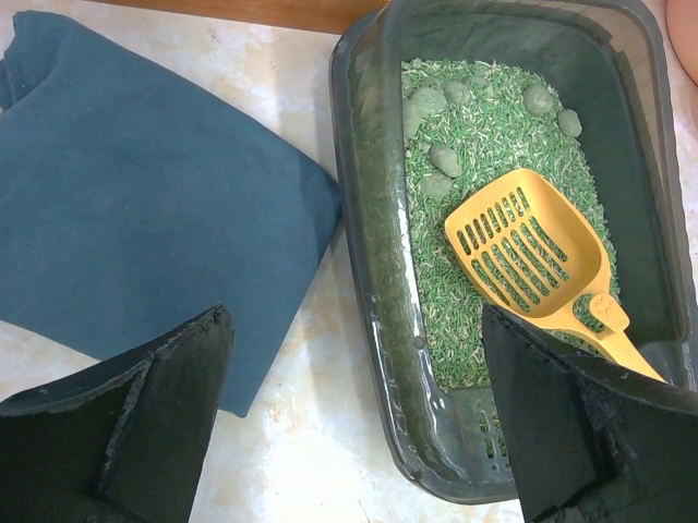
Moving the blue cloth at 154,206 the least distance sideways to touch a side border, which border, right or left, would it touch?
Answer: left
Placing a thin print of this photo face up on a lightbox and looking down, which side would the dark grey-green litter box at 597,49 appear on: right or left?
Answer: right
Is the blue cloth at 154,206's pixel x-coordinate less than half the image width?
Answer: yes
